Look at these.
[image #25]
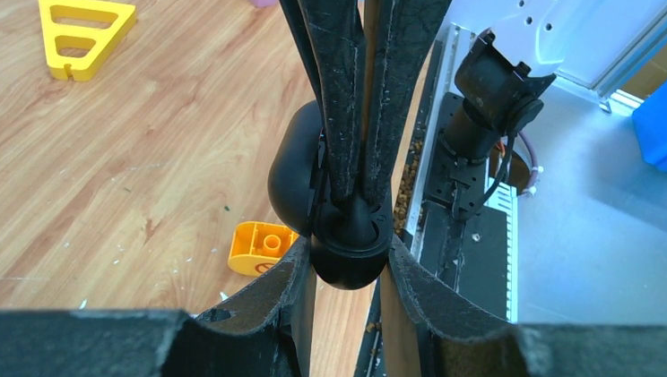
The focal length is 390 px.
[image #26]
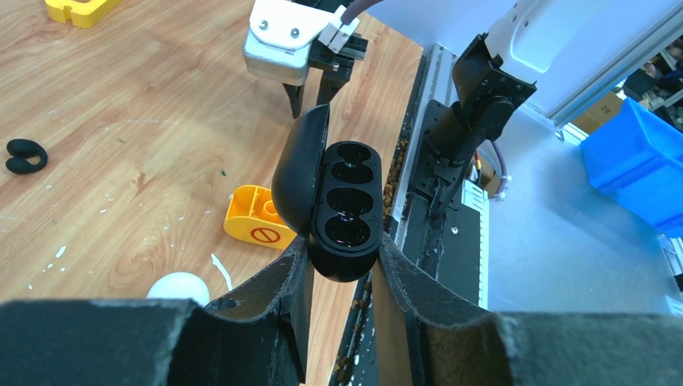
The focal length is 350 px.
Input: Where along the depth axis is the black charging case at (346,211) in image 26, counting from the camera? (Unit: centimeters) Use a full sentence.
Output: Looking through the camera, the black charging case at (346,211) in image 26 is about 12.4 cm away.
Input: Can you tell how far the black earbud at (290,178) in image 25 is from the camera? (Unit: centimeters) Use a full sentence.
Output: The camera is separated from the black earbud at (290,178) in image 25 by 10.7 cm.
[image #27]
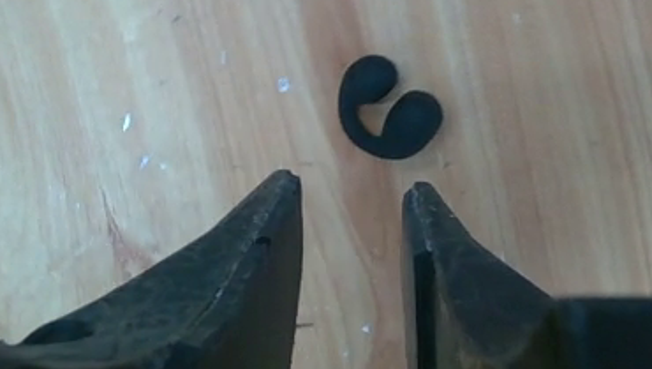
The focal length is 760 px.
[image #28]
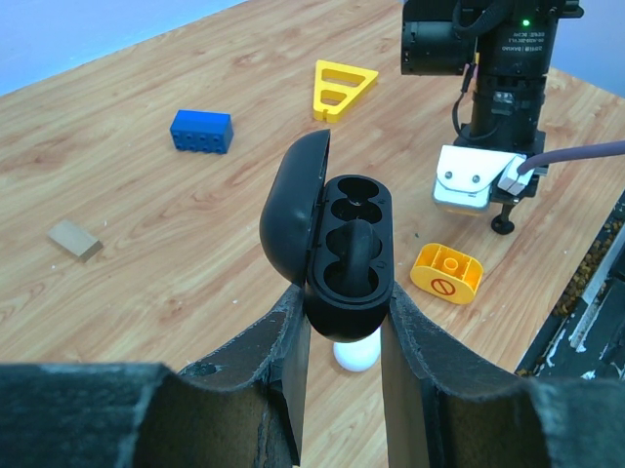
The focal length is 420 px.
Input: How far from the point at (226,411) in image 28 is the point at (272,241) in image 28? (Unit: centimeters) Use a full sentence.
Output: The estimated distance from the point at (226,411) in image 28 to the point at (272,241) in image 28 is 6.2 cm.
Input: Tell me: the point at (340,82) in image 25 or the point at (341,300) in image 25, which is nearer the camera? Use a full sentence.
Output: Of the point at (341,300) in image 25 and the point at (340,82) in image 25, the one nearer the lens is the point at (340,82) in image 25.
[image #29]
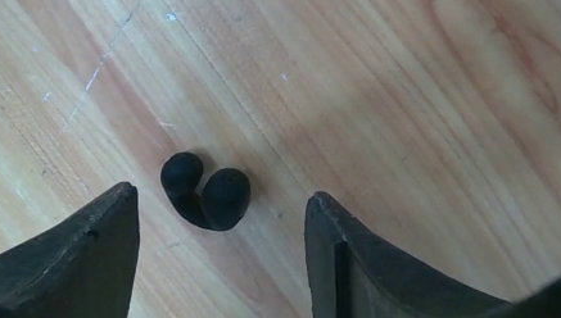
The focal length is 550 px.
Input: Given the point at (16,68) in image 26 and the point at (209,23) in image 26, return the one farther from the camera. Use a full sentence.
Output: Of the point at (16,68) in image 26 and the point at (209,23) in image 26, the more distant from the viewpoint is the point at (209,23) in image 26.
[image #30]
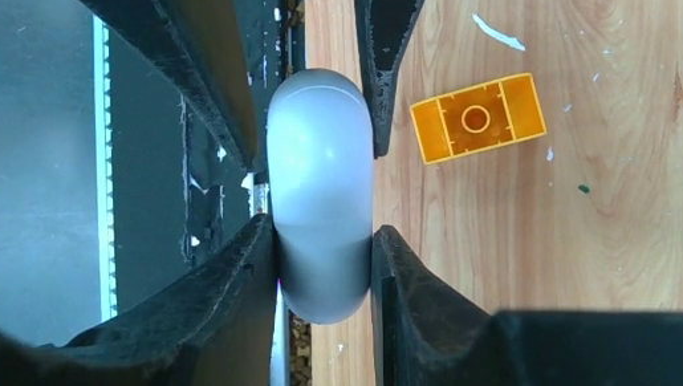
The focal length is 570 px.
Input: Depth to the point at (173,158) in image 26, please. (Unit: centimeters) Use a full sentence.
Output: The picture puts the point at (173,158) in image 26 at a depth of 30.8 cm.
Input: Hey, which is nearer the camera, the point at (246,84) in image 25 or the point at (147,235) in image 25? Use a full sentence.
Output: Between the point at (246,84) in image 25 and the point at (147,235) in image 25, the one more in the foreground is the point at (147,235) in image 25.
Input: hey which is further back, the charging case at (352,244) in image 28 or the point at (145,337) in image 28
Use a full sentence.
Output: Depth comparison of the charging case at (352,244) in image 28 and the point at (145,337) in image 28: the farther is the point at (145,337) in image 28.
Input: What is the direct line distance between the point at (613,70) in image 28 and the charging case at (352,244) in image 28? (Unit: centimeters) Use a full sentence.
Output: The point at (613,70) in image 28 and the charging case at (352,244) in image 28 are 77.2 cm apart.
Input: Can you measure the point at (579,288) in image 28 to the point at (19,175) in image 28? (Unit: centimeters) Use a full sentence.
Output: Measured point to point, the point at (579,288) in image 28 and the point at (19,175) in image 28 are 63.2 cm apart.
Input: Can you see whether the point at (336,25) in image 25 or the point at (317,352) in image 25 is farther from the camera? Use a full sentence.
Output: When the point at (336,25) in image 25 and the point at (317,352) in image 25 are compared by camera distance, the farther is the point at (317,352) in image 25.
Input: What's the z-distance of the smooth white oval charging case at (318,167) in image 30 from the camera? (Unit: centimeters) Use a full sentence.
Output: Along the camera's viewing axis, the smooth white oval charging case at (318,167) in image 30 is 12.0 cm out.
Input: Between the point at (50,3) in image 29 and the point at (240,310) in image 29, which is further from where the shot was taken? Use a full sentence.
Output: Comparing the point at (240,310) in image 29 with the point at (50,3) in image 29, the object at greater depth is the point at (240,310) in image 29.
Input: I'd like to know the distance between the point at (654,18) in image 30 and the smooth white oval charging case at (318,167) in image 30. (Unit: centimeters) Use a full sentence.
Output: The segment joining the point at (654,18) in image 30 and the smooth white oval charging case at (318,167) in image 30 has a length of 24.8 cm.
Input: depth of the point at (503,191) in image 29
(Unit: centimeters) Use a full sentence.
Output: The point at (503,191) in image 29 is at a depth of 15.1 cm.
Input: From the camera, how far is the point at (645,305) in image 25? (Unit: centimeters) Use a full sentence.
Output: The camera's distance to the point at (645,305) in image 25 comes out to 41.3 cm.
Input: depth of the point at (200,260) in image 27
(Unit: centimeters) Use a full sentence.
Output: The point at (200,260) in image 27 is at a depth of 10.4 cm.
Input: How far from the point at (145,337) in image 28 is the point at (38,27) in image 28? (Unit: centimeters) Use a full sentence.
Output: A string stretched from the point at (38,27) in image 28 to the point at (145,337) in image 28 would measure 47.9 cm.
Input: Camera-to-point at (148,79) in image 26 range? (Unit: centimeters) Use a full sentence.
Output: From where the picture was taken, the point at (148,79) in image 26 is about 34.3 cm away.
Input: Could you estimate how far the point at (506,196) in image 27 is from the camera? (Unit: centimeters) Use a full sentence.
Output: The point at (506,196) in image 27 sits 19.7 cm from the camera.
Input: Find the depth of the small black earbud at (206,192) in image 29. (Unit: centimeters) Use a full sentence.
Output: The small black earbud at (206,192) in image 29 appears at a camera distance of 15.4 cm.
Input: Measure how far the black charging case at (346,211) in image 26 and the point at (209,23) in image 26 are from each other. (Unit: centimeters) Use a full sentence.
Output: The point at (209,23) in image 26 lies at a distance from the black charging case at (346,211) in image 26 of about 41.3 cm.
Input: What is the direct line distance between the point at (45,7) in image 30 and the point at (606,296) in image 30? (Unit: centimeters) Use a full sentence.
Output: The segment joining the point at (45,7) in image 30 and the point at (606,296) in image 30 has a length of 38.9 cm.
